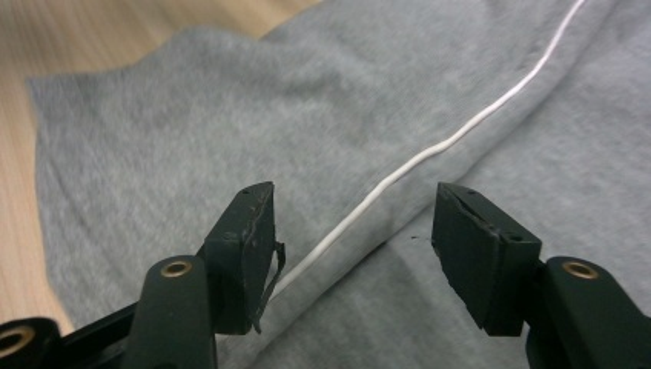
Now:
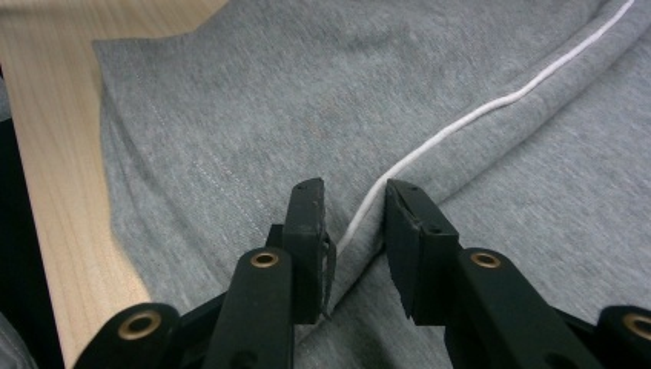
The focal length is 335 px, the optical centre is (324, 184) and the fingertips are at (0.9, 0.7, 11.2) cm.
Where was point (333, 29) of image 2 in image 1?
[270, 75]
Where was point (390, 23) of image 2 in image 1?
[324, 71]
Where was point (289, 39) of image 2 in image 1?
[228, 82]
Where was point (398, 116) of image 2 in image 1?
[332, 158]
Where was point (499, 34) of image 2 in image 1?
[427, 79]
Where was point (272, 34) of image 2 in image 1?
[212, 77]
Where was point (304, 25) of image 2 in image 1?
[242, 69]
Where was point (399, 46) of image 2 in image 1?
[332, 93]
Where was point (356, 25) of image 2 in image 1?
[292, 71]
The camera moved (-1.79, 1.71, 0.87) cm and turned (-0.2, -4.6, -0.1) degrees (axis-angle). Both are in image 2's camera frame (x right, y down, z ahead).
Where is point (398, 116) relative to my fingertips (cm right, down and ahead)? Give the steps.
Match in image 1: (332, 158)
Lens distortion: small
With the camera's turn undone = (332, 158) rotated by (0.2, 4.6, 0.1) degrees = (359, 157)
Parallax in y = 157 - 116 = 41 px
Pixels from centre = 157 - 184 = -27 px
Depth = (focal length * move down - pixels from centre * move ahead) / parallax = (335 * 1.71 - (-27) * 0.87) / 41 = (572.85 - (-23.49)) / 41 = 596.34 / 41 = 14.5 cm
Right of the camera = (x - centre x) * depth / focal length = (398 - 324) * 14.5 / 335 = 3.2 cm
Down from the camera = (y - centre y) * depth / focal length = (116 - 184) * 14.5 / 335 = -2.9 cm
Offset = (right, down, depth) - fingertips = (3.2, -2.9, 14.5) - (0.9, 0.7, 11.2) = (2.3, -3.6, 3.3) cm
Between the fingers? no
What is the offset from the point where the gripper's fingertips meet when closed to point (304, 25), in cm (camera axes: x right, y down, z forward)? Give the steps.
Match in image 1: (242, 69)
Lens distortion: small
With the camera's turn undone = (242, 69) rotated by (0.2, 4.6, 0.1) degrees = (270, 69)
Parallax in y = 69 - 25 = 44 px
Pixels from centre = 69 - 184 = -115 px
Depth = (focal length * move down - pixels from centre * move ahead) / parallax = (335 * 1.71 - (-115) * 0.87) / 44 = (572.85 - (-100.05)) / 44 = 672.9 / 44 = 15.3 cm
Right of the camera = (x - centre x) * depth / focal length = (304 - 324) * 15.3 / 335 = -0.9 cm
Down from the camera = (y - centre y) * depth / focal length = (25 - 184) * 15.3 / 335 = -7.3 cm
Offset = (right, down, depth) - fingertips = (-0.9, -7.3, 15.3) - (0.9, 0.7, 11.2) = (-1.8, -8.0, 4.1) cm
Between the fingers? no
